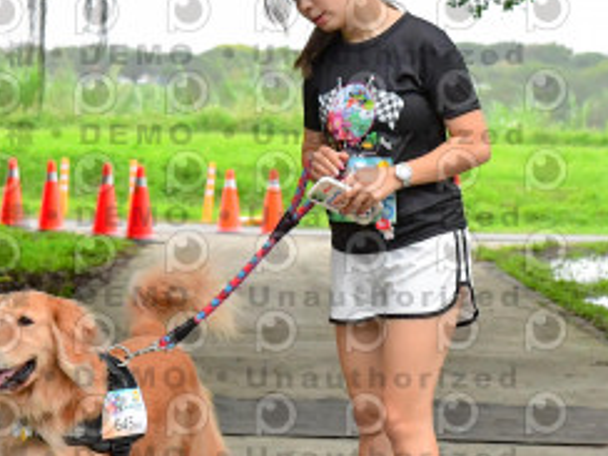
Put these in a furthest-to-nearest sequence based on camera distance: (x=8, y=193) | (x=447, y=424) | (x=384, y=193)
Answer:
1. (x=8, y=193)
2. (x=447, y=424)
3. (x=384, y=193)

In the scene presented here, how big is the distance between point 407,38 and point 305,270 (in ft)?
36.3

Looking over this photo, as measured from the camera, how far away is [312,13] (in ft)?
13.6

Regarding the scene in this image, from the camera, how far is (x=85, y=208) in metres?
22.3

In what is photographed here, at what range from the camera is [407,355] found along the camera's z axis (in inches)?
162

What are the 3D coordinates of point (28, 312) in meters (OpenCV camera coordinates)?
(-0.80, 0.24, 4.32)

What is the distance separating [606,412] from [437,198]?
404 centimetres

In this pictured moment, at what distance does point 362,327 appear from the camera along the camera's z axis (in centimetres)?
427

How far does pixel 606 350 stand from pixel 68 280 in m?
5.06

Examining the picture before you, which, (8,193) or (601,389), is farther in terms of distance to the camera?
(8,193)

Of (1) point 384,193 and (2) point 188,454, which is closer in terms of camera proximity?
(1) point 384,193

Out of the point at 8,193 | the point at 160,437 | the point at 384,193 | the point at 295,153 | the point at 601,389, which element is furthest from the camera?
the point at 295,153

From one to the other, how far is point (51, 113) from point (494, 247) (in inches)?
371

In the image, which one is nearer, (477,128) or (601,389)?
(477,128)

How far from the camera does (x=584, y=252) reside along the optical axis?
19.5 m

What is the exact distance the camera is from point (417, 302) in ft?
13.5

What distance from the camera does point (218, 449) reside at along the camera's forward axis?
4.88m

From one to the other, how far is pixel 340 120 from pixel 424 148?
0.25m

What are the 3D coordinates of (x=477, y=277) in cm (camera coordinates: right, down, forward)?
(177, 51, 1530)

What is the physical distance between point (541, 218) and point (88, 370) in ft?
66.1

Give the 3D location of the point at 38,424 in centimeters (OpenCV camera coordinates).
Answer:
(-78, 58, 442)

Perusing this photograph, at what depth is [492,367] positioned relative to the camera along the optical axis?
367 inches

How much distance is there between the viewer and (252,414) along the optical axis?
7.44 metres
